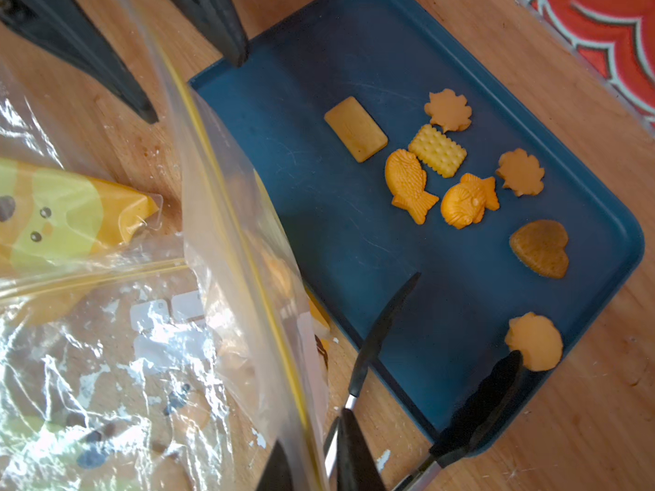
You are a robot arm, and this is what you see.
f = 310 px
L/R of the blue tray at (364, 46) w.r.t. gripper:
Right.
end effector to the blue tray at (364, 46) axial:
0.315 m.
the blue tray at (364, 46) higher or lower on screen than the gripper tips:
Higher.
